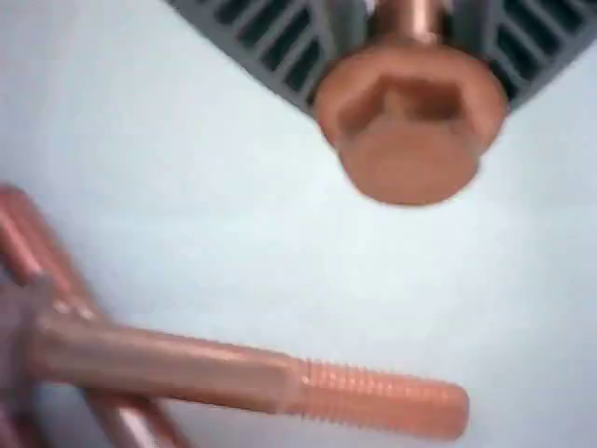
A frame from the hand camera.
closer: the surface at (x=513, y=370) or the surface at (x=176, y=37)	surface at (x=176, y=37)
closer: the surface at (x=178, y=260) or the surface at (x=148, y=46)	surface at (x=148, y=46)
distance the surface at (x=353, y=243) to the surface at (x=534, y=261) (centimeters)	7.8
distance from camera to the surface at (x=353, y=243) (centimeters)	17.8
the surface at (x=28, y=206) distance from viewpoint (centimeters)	16.5
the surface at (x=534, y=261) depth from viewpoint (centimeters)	18.2
